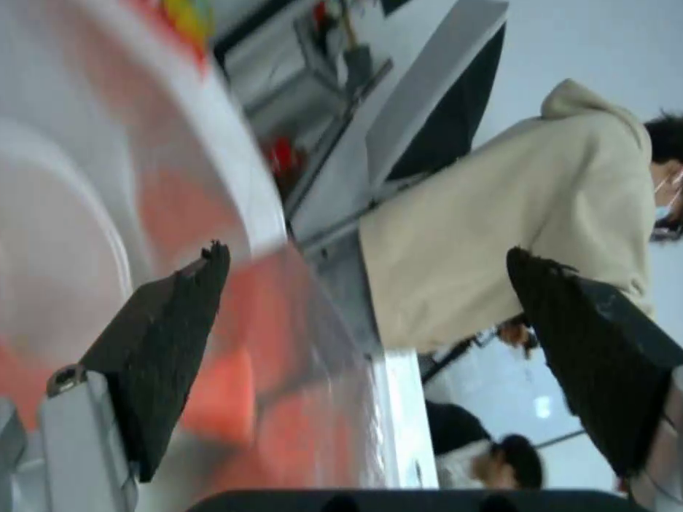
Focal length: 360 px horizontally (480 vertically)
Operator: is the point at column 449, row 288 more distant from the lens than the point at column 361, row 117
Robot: nope
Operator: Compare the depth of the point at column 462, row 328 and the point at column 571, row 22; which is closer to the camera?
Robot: the point at column 462, row 328
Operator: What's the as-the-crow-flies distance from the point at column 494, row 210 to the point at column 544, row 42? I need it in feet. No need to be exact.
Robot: 7 feet
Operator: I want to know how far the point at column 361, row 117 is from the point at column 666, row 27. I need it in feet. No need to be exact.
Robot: 6 feet
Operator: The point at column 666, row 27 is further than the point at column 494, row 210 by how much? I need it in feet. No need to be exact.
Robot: 4 feet
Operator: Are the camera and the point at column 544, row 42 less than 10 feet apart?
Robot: yep
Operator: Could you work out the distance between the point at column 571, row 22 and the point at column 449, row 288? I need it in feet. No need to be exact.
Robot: 7 feet
